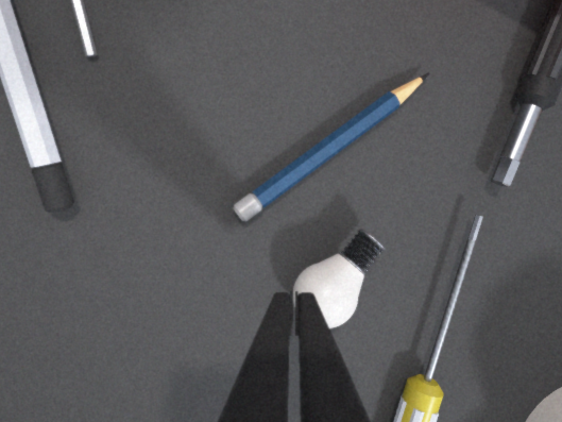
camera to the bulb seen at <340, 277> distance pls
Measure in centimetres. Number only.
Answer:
14
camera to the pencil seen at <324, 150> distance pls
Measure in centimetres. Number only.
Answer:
15
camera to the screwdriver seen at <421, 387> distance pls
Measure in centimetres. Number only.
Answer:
17
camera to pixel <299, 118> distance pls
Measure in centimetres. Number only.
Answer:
15
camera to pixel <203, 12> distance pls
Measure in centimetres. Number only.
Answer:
13
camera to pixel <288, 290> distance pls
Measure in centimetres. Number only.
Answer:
16
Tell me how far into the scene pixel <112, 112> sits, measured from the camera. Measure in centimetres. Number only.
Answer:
13
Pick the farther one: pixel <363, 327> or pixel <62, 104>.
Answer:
pixel <363, 327>
